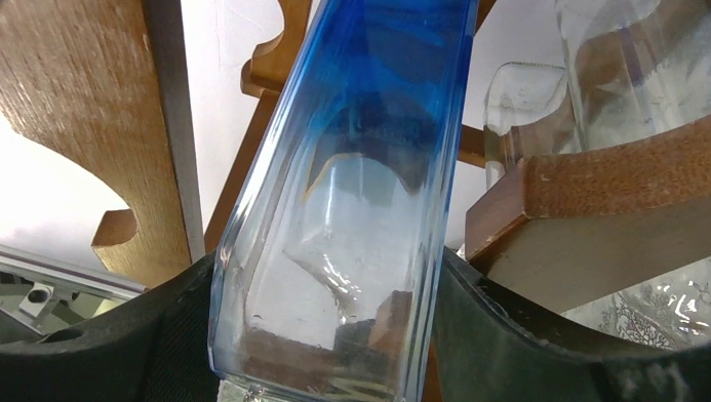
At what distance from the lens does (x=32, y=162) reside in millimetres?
585

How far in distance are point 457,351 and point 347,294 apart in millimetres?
31

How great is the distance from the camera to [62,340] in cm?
6.9

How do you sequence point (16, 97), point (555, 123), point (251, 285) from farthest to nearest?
point (555, 123) → point (251, 285) → point (16, 97)

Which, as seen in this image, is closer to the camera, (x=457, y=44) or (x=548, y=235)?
(x=548, y=235)

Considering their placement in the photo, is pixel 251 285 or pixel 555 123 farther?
pixel 555 123

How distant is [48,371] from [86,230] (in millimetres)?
729

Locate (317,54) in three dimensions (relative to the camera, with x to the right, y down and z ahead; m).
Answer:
(-0.013, -0.050, 0.152)

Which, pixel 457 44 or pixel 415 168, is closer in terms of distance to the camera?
pixel 415 168

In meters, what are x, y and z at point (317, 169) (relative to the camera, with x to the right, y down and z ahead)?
(-0.011, -0.009, 0.128)

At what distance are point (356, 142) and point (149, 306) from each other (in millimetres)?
73

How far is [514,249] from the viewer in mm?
100

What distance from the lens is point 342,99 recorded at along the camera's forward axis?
0.466 feet

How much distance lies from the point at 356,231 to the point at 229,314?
39mm

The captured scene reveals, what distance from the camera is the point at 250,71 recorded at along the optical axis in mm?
356

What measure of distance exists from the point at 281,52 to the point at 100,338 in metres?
0.299

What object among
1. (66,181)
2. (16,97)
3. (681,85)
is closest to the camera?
(16,97)

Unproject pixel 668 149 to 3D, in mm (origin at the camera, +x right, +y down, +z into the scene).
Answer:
(56, -9, 81)

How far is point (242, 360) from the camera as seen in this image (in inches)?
4.13

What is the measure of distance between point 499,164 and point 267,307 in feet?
0.976

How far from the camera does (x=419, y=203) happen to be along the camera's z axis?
0.126 metres

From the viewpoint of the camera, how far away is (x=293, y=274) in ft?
0.373

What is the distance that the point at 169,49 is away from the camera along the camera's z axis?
0.078m
